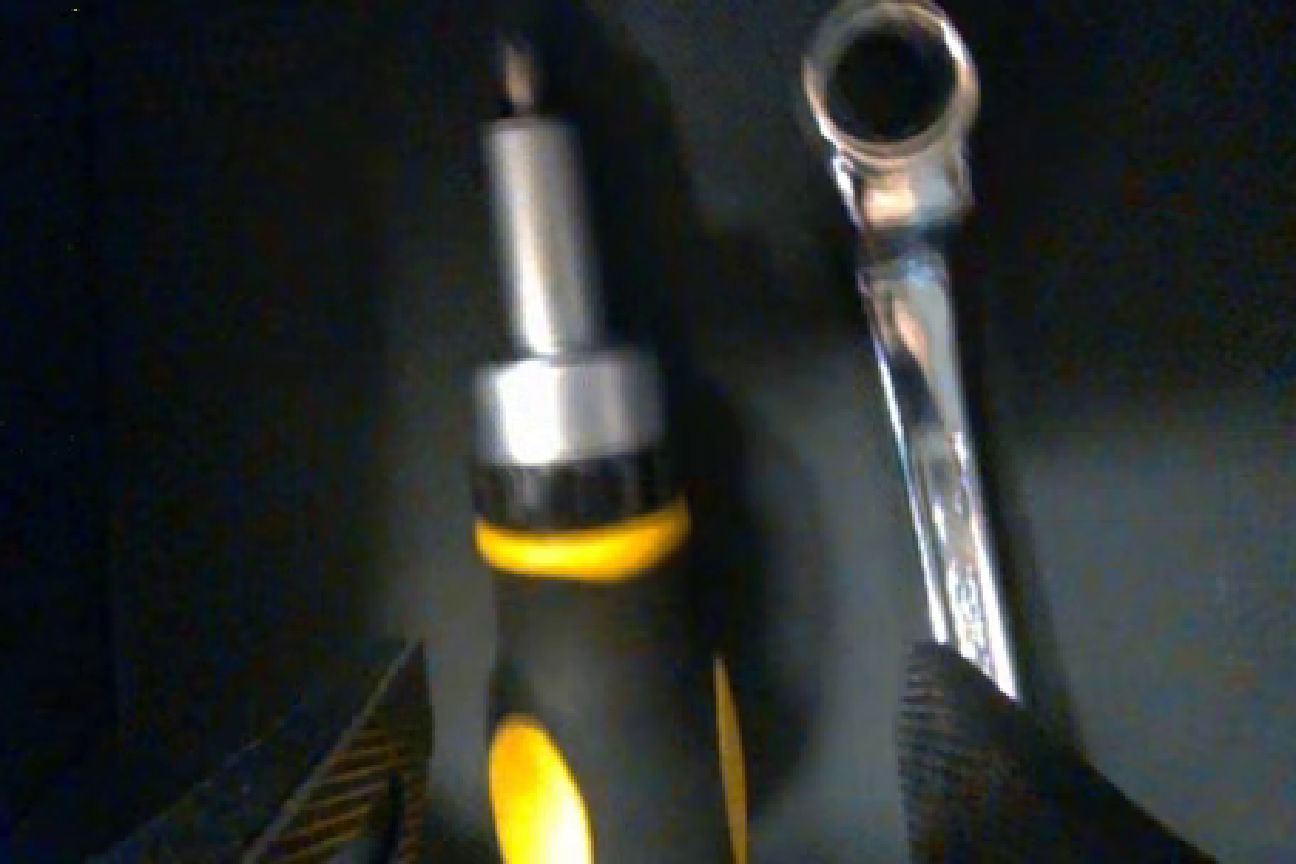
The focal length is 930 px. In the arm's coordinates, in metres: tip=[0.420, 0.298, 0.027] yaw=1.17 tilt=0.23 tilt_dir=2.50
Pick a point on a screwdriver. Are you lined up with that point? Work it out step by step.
Screwdriver: at (586, 581)
Spot straight below the gripper: (658, 666)
Offset right in the image ≈ -0.007 m
Offset up in the image ≈ 0.010 m
Image right, in the arm's axes = (cos(yaw), sin(yaw)) = (cos(1.17), sin(1.17)) = (0.390, 0.921)
Image up, in the arm's axes = (-sin(yaw), cos(yaw)) = (-0.921, 0.390)
Move = offset right * image right + offset up * image up = -0.007 * (0.390, 0.921) + 0.010 * (-0.921, 0.390) = (-0.012, -0.003) m
Target = tip + move = (0.420, 0.298) + (-0.012, -0.003) = (0.408, 0.295) m
Distance to move = sqrt((-0.012)^2 + (-0.003)^2) = 0.012 m
Lined up (within 0.02 m)? 0.012 < 0.02, so yes
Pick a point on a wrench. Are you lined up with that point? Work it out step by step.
Wrench: at (927, 382)
Spot straight below the gripper: (658, 666)
Offset right in the image ≈ 0.034 m
Offset up in the image ≈ 0.027 m
Image right, in the arm's axes = (cos(yaw), sin(yaw)) = (cos(1.17), sin(1.17)) = (0.390, 0.921)
Image up, in the arm's axes = (-sin(yaw), cos(yaw)) = (-0.921, 0.390)
Move = offset right * image right + offset up * image up = 0.034 * (0.390, 0.921) + 0.027 * (-0.921, 0.390) = (-0.012, 0.042) m
Target = tip + move = (0.420, 0.298) + (-0.012, 0.042) = (0.408, 0.340) m
Distance to move = sqrt((-0.012)^2 + 0.042^2) = 0.044 m
Lined up (within 0.02 m)? 0.044 >= 0.02, so no
